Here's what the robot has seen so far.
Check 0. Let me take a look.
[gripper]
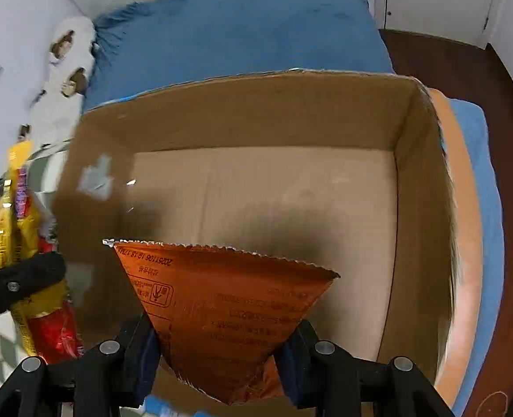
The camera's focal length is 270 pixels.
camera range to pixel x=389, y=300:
20.8 centimetres.
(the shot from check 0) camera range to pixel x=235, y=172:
27.8 centimetres.
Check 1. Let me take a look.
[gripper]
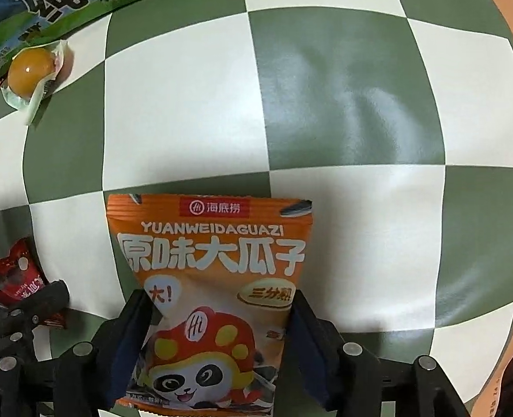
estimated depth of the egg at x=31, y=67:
11.7 centimetres.
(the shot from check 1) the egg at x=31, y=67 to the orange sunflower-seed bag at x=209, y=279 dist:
18.1 centimetres.
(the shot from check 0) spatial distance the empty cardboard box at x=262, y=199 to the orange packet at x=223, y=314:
19.0 centimetres.
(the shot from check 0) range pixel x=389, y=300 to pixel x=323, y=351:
16.9 centimetres.
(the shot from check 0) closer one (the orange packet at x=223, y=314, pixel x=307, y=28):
The orange packet at x=223, y=314.
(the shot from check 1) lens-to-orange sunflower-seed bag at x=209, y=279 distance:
9.6 centimetres.
